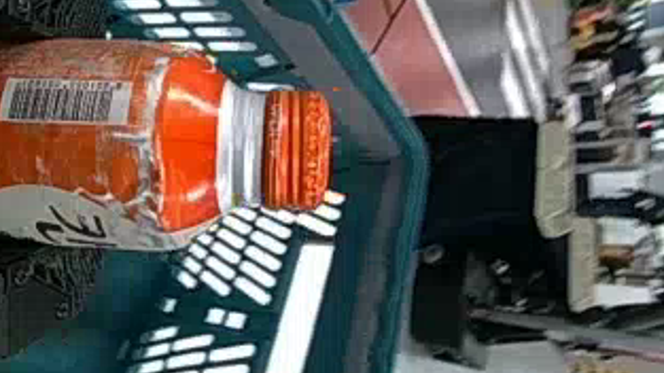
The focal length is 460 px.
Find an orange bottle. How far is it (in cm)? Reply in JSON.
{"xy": [77, 143], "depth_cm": 12.5}
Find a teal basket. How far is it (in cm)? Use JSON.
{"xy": [255, 314], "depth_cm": 35.1}
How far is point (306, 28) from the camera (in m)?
0.27
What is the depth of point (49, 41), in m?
0.15
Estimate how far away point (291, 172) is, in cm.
13.9
